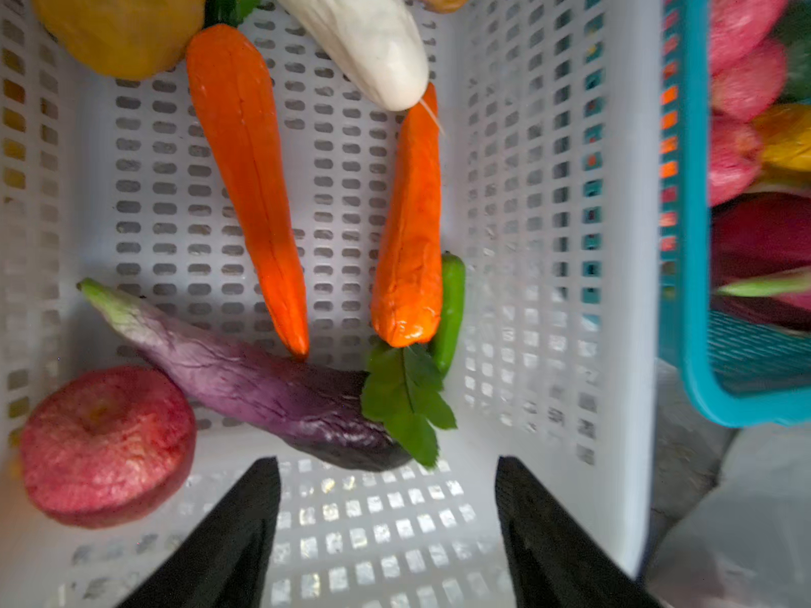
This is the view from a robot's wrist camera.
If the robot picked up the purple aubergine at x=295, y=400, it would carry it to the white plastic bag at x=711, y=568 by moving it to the right in the frame.
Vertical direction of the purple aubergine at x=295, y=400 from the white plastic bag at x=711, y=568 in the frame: up
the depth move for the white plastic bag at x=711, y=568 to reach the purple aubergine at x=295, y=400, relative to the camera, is closer
